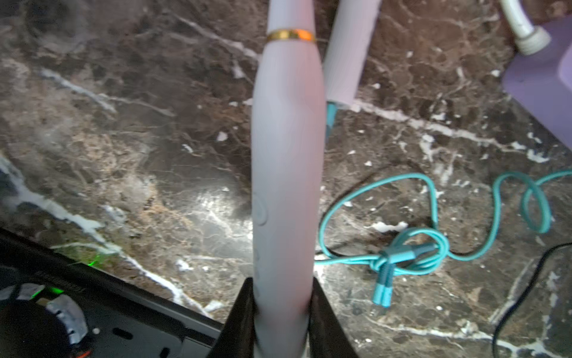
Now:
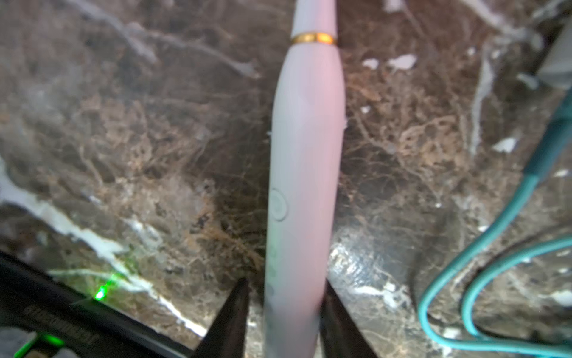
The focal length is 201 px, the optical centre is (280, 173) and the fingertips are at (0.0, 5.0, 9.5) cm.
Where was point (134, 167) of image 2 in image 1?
[106, 172]
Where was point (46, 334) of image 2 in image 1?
[51, 286]
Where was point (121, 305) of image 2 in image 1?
[101, 266]
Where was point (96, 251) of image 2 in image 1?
[83, 228]
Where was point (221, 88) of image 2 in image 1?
[153, 123]
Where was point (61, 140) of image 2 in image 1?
[60, 161]
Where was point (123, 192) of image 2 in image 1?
[99, 188]
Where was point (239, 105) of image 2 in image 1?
[165, 131]
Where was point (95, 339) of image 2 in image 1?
[83, 289]
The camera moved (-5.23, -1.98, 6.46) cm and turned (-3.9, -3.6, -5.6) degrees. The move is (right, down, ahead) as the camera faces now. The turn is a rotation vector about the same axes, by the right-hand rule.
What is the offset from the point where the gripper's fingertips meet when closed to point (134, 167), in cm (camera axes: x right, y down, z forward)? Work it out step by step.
Match in image 1: (106, 172)
Lens distortion: small
Without the rotation = (106, 172) rotated by (3.9, 3.6, 5.6) degrees = (128, 143)
Shift in y = 143 - 167 = -24 px
Pixels from centre = 143 - 173 = -30 px
Depth = (focal length * move down - pixels from centre * move ahead) / shift = (201 * (-1.98) - (-30) * 6.46) / (-24) = (-397.98 - (-193.8)) / (-24) = -204.18 / (-24) = 8.5 cm
Right of the camera = (x - centre x) * depth / focal length = (134 - 280) * 8.5 / 201 = -6.2 cm
Down from the camera = (y - centre y) * depth / focal length = (167 - 173) * 8.5 / 201 = -0.3 cm
From the fingertips = (right, down, depth) - fingertips = (-6.2, -0.3, 8.5) - (0.0, 5.0, 9.5) = (-6.2, -5.3, -1.0) cm
Between the fingers? no
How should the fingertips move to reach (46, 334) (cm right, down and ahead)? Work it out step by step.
Match in image 1: (51, 286)
Lens distortion: small
Without the rotation = (51, 286) rotated by (3.9, 3.6, 5.6) degrees = (76, 242)
Shift in y = 242 - 334 = -92 px
Pixels from centre = 242 - 173 = 69 px
Depth = (focal length * move down - pixels from centre * move ahead) / shift = (201 * (-1.98) - 69 * 6.46) / (-92) = (-397.98 - 445.74) / (-92) = -843.72 / (-92) = 9.2 cm
Right of the camera: about -10.7 cm
Down from the camera: about 6.9 cm
From the fingertips = (right, down, depth) - fingertips = (-10.7, 6.9, 9.2) - (0.0, 5.0, 9.5) = (-10.7, 1.9, -0.3) cm
Between the fingers? no
